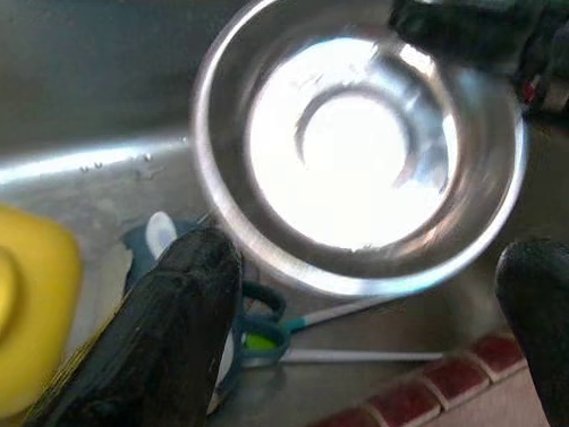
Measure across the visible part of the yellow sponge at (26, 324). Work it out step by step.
Actual span ~ 9.2 cm
Edges: (26, 213), (26, 408)
Span in the image = 408 - 213 = 195 px
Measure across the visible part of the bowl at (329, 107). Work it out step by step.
Actual span ~ 13.4 cm
Edges: (250, 3), (455, 273)
Span in the image = sqrt((455 - 250)**2 + (273 - 3)**2) = 339 px
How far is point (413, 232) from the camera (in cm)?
21.1
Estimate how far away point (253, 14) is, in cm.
17.8
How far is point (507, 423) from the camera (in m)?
0.14
